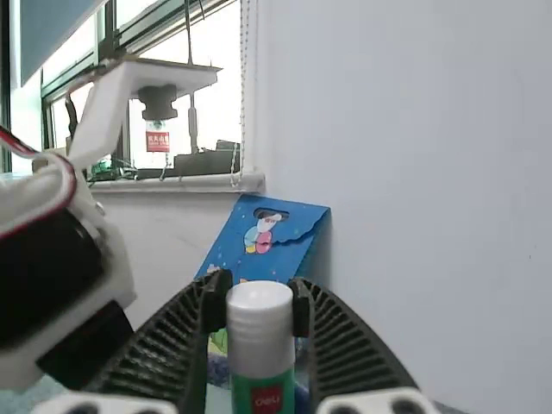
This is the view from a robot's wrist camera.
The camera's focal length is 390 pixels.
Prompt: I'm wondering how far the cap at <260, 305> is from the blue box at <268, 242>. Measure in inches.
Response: 17.8 inches

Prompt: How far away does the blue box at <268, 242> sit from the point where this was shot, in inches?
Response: 22.2 inches

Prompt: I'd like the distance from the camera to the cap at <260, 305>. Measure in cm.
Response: 11.2 centimeters

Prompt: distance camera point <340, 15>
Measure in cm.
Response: 53.3 centimeters

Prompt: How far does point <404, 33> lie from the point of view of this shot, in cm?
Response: 47.1 centimeters

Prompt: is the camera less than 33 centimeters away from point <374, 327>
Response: No

